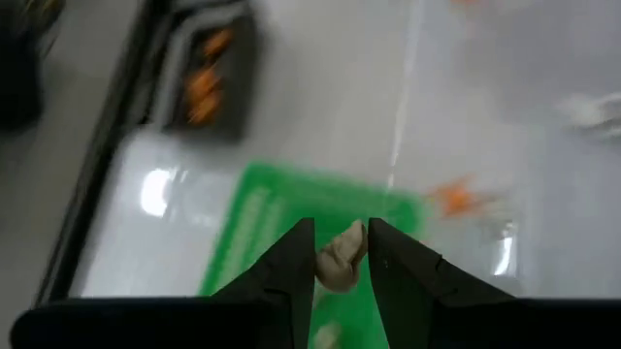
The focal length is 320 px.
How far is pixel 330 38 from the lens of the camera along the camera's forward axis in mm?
274

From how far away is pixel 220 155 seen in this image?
28.0cm

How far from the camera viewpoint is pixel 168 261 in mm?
269

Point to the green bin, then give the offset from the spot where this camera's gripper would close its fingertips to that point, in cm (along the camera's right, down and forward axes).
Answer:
[290,209], offset (-2.7, 0.5, 12.4)

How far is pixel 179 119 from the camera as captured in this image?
299 mm

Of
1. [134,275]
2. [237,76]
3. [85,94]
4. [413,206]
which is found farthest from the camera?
[85,94]

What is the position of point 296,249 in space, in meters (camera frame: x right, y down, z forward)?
(-0.004, 0.018, 0.079)

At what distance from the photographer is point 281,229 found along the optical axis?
0.766 feet

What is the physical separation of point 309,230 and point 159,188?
24.5 centimetres

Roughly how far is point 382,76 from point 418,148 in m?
0.068

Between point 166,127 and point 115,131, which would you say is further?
point 115,131

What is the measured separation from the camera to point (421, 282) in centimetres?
6.5

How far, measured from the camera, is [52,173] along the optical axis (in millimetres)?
357

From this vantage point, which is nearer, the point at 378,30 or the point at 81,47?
the point at 378,30

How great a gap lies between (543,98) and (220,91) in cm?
25.3

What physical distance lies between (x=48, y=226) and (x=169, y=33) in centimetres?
24.5

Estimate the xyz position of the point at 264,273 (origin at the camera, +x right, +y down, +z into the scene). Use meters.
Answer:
(-0.010, 0.021, 0.067)

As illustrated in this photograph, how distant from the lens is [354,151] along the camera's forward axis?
23.9 centimetres

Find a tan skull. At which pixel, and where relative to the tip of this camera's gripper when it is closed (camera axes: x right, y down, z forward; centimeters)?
(339, 262), offset (-0.1, 1.0, -0.3)
